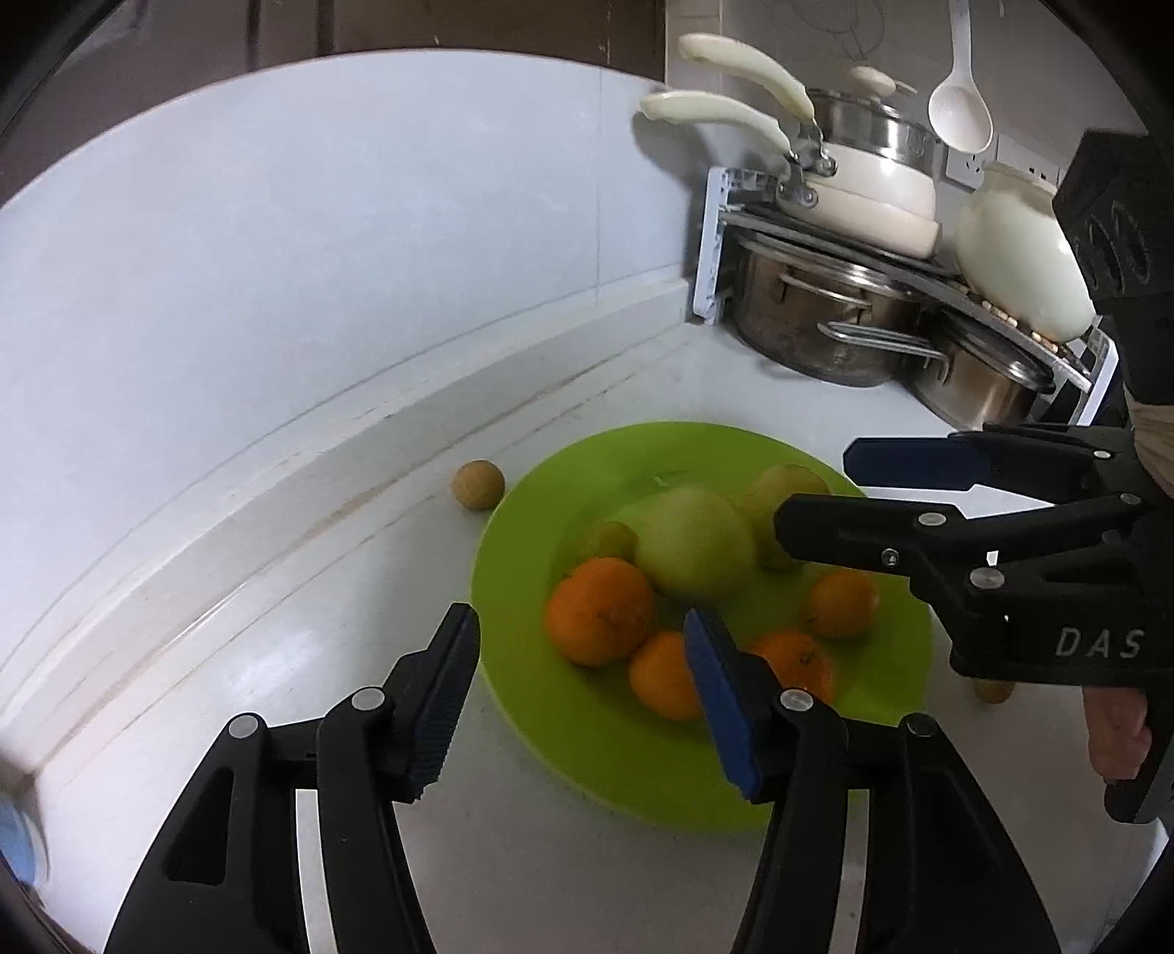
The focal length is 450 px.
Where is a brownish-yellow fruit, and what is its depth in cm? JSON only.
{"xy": [478, 485], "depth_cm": 22.9}
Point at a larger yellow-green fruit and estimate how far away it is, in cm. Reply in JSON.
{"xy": [695, 544], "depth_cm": 17.0}
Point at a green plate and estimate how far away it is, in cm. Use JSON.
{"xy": [658, 770], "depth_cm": 13.4}
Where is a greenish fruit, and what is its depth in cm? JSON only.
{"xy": [613, 538], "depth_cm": 19.4}
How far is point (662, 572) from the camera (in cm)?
17.5
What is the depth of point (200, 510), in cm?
17.0
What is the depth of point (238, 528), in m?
0.185
